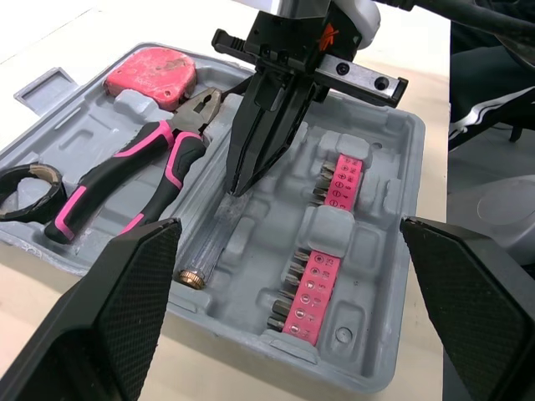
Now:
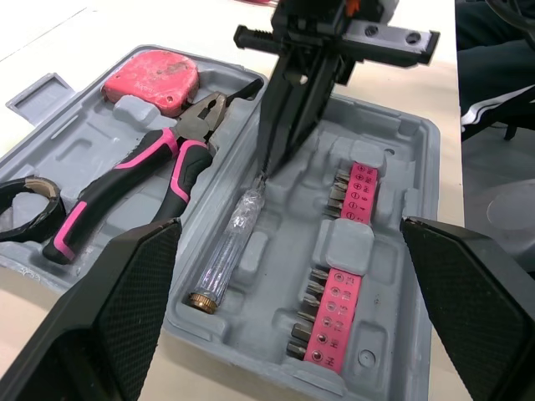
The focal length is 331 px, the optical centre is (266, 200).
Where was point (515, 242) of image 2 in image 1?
[503, 237]
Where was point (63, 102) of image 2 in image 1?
[67, 95]
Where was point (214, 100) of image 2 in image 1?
[209, 95]
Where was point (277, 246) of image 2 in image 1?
[264, 230]
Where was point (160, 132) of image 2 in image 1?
[157, 124]
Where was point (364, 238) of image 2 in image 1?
[345, 223]
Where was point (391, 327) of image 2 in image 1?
[369, 307]
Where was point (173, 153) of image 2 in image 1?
[169, 143]
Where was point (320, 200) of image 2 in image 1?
[306, 189]
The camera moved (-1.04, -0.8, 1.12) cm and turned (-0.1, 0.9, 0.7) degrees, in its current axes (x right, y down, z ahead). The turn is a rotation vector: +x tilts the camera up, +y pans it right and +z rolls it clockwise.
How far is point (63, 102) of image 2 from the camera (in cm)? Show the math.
Same point in image 1: (67, 95)
Lens distortion: small
Corrected for the turn = (67, 95) rotated by (0.1, -0.9, -0.7) degrees = (58, 96)
Disparity in y = 96 - 102 = -6 px, too small to triangulate
Estimated depth ≈ 23.1 cm
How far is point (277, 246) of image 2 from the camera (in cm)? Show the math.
Same point in image 1: (264, 230)
Lens distortion: small
Corrected for the turn = (264, 230) rotated by (0.1, -0.9, -0.7) degrees = (259, 229)
Disparity in x = 259 - 277 = -18 px
Pixels from centre = 259 - 266 = -7 px
Depth = (focal length * move right - pixels from centre * move ahead) / disparity = (331 * (-1.04) - (-7) * 1.12) / (-18) = (-344.24 - (-7.84)) / (-18) = -336.4 / (-18) = 18.7 cm
